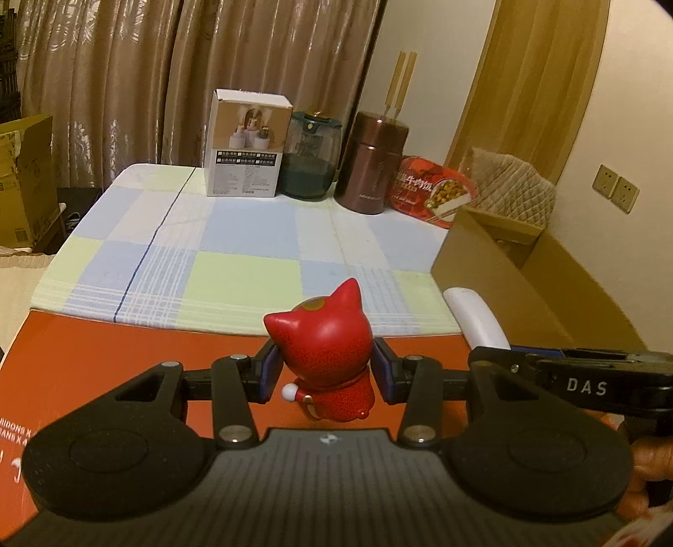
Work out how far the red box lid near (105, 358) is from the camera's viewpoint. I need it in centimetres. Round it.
25 cm.
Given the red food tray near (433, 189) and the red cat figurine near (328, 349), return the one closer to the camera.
The red cat figurine.
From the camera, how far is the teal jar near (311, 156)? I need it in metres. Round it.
0.56 m.
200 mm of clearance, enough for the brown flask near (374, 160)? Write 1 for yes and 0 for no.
1
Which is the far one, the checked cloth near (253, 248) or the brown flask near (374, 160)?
The brown flask.
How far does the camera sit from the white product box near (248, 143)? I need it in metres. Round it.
0.50 m.
